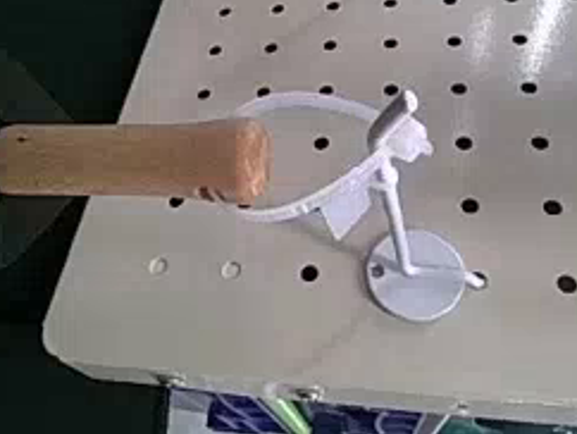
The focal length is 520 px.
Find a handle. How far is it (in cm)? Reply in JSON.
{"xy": [201, 160], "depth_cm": 10.3}
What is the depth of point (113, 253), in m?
0.203
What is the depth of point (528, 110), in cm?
21.2
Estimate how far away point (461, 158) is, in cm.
20.4
